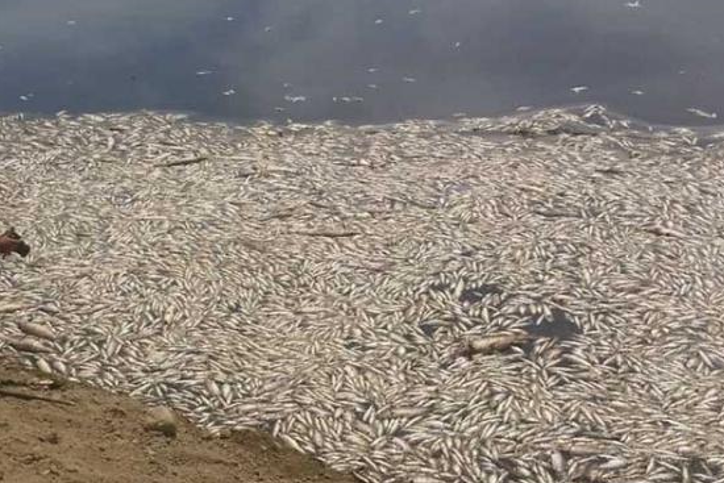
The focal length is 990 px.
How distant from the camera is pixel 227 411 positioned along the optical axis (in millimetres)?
7981

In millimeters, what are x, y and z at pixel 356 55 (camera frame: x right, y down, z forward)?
(-100, -2908, 15616)

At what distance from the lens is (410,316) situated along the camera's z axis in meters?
9.05

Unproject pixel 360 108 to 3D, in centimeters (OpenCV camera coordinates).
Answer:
(-3, -185, 1385)

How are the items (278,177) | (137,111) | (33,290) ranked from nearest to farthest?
(33,290), (278,177), (137,111)

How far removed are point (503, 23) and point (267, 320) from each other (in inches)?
360

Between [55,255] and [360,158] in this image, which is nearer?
[55,255]

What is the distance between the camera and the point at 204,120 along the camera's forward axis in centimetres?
1357

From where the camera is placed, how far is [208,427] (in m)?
7.82

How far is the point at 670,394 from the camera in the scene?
26.1 ft

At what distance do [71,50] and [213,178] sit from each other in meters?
6.25

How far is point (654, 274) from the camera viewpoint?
9512mm

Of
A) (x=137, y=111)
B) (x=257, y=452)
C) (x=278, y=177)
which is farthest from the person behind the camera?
(x=137, y=111)

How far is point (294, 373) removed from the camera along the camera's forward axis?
8.32 metres

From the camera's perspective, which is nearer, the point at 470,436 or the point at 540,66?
the point at 470,436

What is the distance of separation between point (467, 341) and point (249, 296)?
216cm

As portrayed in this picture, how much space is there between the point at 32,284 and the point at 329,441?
3783 millimetres

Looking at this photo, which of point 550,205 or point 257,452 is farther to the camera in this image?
point 550,205

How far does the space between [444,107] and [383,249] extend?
4.19 m

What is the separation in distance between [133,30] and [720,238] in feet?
36.0

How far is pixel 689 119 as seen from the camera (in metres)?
13.1

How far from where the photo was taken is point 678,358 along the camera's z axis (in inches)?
329

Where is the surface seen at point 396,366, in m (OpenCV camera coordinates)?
(0.30, 1.06, 8.41)
